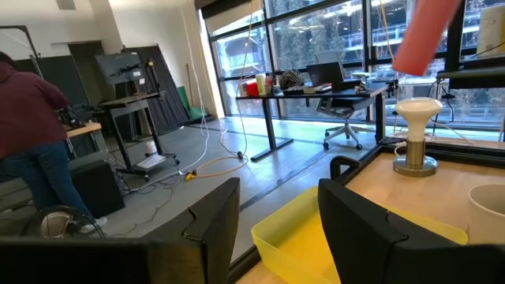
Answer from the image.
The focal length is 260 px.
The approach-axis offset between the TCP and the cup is 9 inches.
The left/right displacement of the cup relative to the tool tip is 12 inches to the right.
